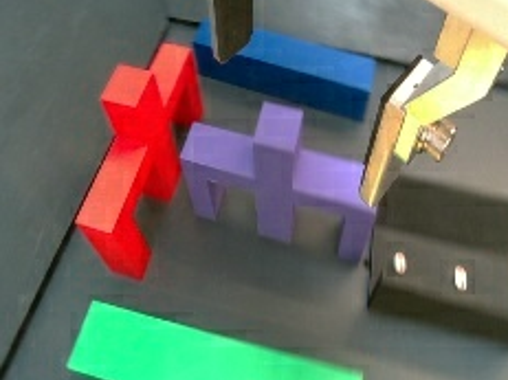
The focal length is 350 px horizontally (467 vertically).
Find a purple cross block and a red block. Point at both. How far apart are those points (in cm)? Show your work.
Purple cross block: pixel (282, 176), depth ≈ 25.4 cm
Red block: pixel (139, 106), depth ≈ 25.8 cm
Gap across the image ≈ 11.4 cm
Depth gap = 25.8 − 25.4 = 0.4 cm
Distance = √(gap across the image² + depth gap²) = √(11.4² + 0.4²) = 11.4 cm
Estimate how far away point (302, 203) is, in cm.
26.8
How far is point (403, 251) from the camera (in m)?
0.303
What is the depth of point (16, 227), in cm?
28.3
